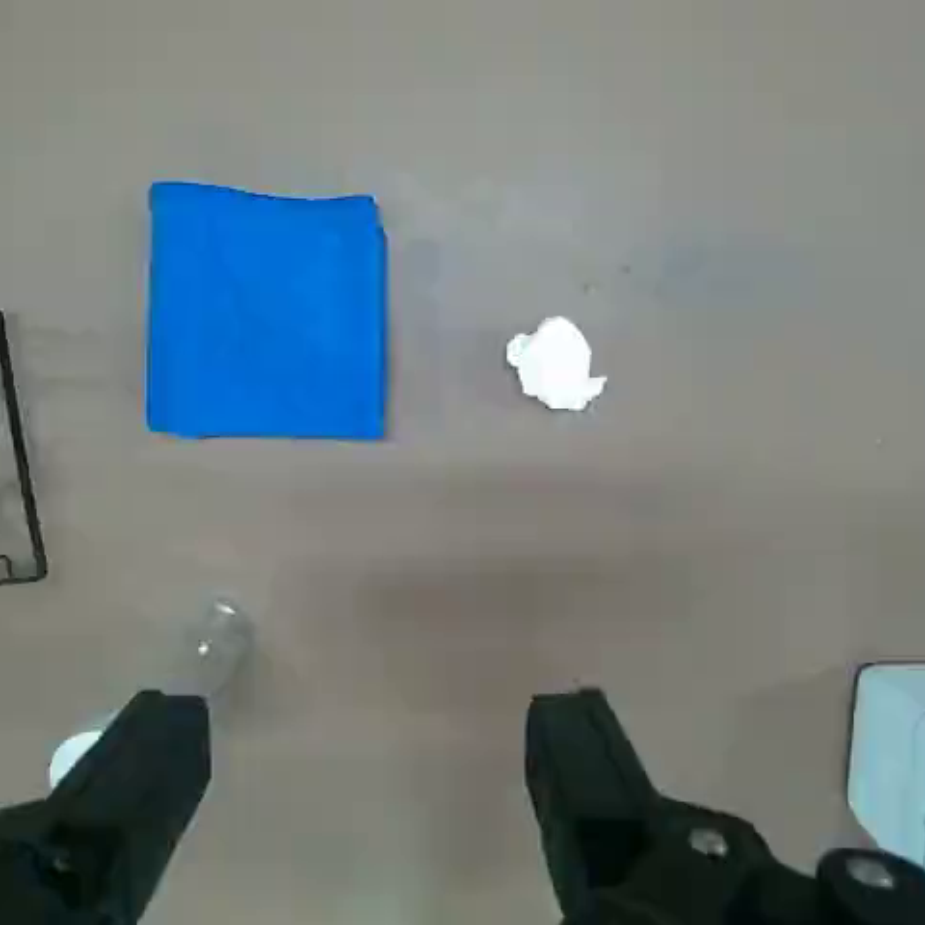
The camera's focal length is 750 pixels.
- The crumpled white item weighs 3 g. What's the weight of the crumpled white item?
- The crumpled white item weighs 3 g.
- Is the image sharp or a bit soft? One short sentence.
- The image is a bit soft, with little fine detail on the surface.
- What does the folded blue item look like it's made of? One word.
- Fabric
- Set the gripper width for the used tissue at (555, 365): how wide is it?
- about 61 millimeters
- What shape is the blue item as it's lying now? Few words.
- Roughly square
